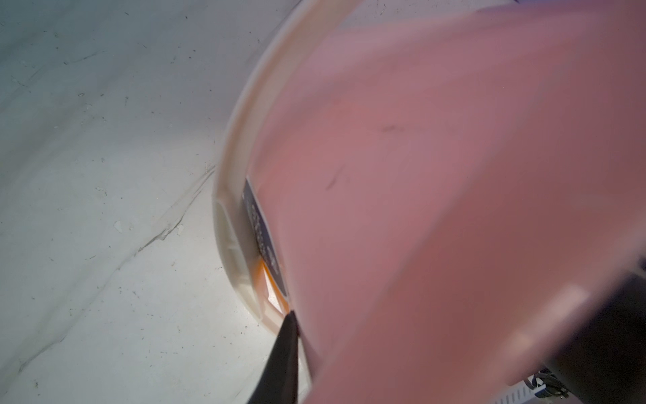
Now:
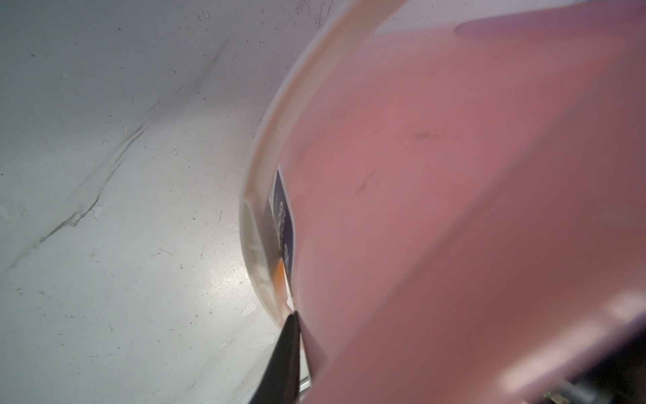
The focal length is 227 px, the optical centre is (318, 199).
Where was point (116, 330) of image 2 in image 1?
[182, 331]
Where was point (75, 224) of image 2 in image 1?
[163, 238]
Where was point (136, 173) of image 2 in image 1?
[211, 199]
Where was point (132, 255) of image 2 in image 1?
[201, 267]
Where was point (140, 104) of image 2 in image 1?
[219, 145]
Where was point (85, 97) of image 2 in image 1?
[182, 140]
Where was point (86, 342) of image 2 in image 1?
[160, 339]
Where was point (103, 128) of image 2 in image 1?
[191, 164]
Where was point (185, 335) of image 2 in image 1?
[235, 343]
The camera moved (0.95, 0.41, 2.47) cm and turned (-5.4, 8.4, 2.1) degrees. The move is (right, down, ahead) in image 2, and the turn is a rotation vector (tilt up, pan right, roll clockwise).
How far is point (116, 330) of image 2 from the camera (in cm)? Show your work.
In image 1: (182, 331)
Lens distortion: small, but non-square pixels can throw off triangulation
Depth by eye ~ 21.4 cm
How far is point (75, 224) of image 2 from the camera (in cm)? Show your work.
In image 1: (163, 238)
Lens distortion: small
With the camera's turn undone = (163, 238) rotated by (5.4, -8.4, -2.1) degrees = (112, 227)
Parallax in x = 112 - 75 = 37 px
Pixels from centre = 112 - 318 = -206 px
Depth = (focal length * move right - pixels from centre * move ahead) / parallax = (227 * 0.95 - (-206) * 2.47) / 37 = (215.65 - (-508.82)) / 37 = 724.47 / 37 = 19.6 cm
